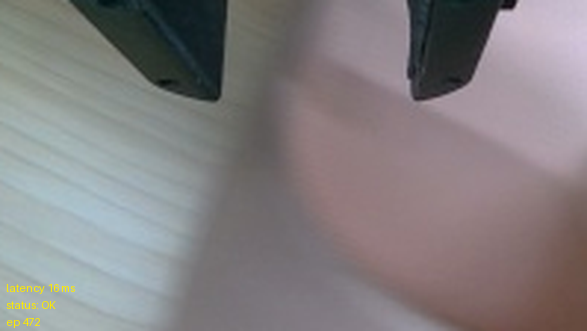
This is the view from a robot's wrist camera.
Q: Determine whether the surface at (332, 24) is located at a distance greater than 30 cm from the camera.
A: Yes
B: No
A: B
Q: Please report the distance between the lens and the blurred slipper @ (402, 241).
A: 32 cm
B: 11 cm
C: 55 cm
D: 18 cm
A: D
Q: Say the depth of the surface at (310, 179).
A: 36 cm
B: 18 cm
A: B
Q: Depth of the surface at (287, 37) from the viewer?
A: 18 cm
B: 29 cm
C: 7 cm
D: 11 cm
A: A
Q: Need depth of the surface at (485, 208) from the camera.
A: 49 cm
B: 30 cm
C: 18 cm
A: C
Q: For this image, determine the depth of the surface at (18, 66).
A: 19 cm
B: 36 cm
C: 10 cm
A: A
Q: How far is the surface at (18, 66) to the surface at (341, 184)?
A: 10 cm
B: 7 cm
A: A
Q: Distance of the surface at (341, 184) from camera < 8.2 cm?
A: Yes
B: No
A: B
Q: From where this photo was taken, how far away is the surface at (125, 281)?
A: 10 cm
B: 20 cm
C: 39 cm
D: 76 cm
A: B
